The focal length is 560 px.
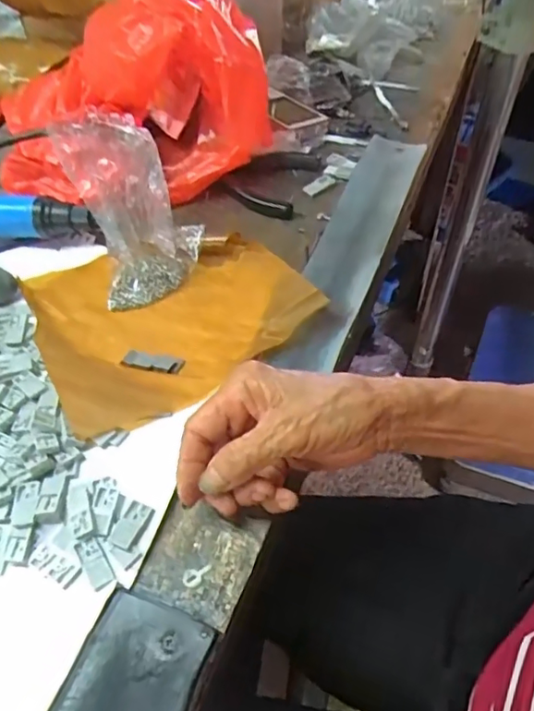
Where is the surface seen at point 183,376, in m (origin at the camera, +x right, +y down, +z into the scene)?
(-0.058, 0.015, 0.386)

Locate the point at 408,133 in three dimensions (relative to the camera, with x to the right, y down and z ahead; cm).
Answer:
(14.4, -22.4, 59.6)

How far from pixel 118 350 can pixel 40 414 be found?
81 millimetres

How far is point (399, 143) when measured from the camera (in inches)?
22.82

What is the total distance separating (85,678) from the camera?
25.1cm

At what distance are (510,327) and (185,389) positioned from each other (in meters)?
1.004

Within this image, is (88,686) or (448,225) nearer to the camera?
(88,686)

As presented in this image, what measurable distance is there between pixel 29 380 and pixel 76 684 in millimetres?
204

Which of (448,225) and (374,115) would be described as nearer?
(374,115)

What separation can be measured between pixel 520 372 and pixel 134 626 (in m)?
1.148

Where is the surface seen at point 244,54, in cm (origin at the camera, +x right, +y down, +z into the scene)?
(-2.1, -26.8, 52.3)

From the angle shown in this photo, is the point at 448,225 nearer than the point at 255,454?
No

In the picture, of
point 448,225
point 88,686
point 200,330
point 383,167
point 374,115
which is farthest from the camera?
point 448,225

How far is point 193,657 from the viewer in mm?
256

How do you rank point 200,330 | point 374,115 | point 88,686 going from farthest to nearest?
point 374,115 > point 200,330 > point 88,686

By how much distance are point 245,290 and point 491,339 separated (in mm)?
940

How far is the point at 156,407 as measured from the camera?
1.189 feet

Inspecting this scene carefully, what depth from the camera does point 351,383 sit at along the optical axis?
0.936ft

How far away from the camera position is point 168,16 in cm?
50.7

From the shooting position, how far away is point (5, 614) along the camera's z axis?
0.285 meters

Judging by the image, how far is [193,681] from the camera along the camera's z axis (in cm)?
25.0

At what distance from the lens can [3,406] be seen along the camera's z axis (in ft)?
1.197

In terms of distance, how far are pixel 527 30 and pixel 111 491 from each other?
68.6 centimetres
